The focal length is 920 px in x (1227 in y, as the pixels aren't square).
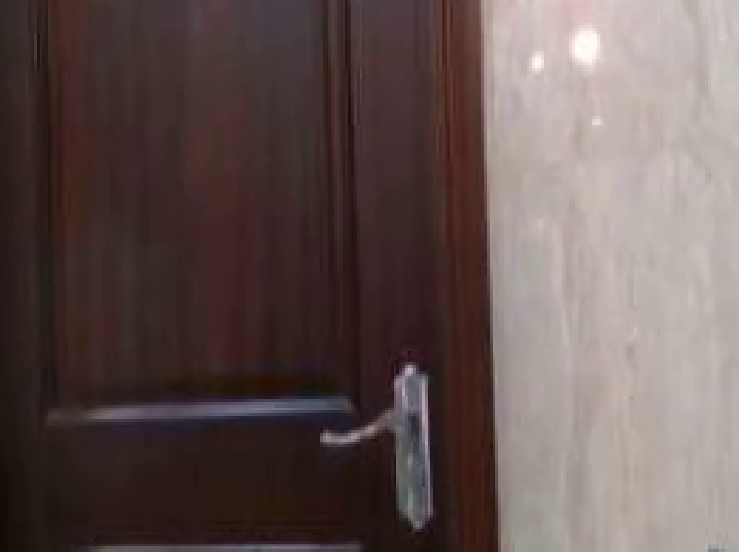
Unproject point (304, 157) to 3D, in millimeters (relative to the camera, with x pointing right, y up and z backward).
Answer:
(-81, 115, -1191)

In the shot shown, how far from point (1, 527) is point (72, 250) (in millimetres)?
296

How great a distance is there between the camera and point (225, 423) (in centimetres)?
119.8

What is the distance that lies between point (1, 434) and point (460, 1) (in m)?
0.757

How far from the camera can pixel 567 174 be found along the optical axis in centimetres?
100.9

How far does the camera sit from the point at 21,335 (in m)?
1.280

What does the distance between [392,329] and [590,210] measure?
0.921 feet

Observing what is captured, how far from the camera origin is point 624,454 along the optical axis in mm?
976

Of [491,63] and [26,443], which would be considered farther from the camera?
[26,443]

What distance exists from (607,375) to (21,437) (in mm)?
784

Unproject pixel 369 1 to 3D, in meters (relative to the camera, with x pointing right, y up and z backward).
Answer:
(0.002, 0.264, -1.178)

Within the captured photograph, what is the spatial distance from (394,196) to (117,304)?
1.281 ft

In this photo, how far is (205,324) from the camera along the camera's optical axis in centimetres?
121.4

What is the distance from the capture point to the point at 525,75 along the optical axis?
102.7 cm

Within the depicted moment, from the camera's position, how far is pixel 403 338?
1143mm

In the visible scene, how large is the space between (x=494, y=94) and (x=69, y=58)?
60.6 cm

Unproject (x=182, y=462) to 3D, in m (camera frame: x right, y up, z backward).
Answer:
(-0.239, -0.181, -1.210)

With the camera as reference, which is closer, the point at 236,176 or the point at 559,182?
the point at 559,182

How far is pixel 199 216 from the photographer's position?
1224mm

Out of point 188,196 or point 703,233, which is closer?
point 703,233

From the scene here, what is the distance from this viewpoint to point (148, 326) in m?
1.234
